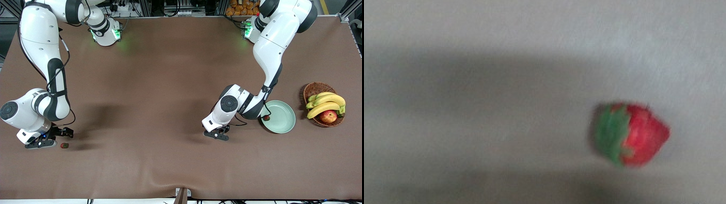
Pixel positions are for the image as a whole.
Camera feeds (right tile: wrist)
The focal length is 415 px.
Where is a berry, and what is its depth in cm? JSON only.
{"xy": [629, 134], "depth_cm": 18.5}
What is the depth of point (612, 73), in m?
0.21
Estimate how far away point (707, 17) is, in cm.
21.7
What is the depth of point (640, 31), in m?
0.21
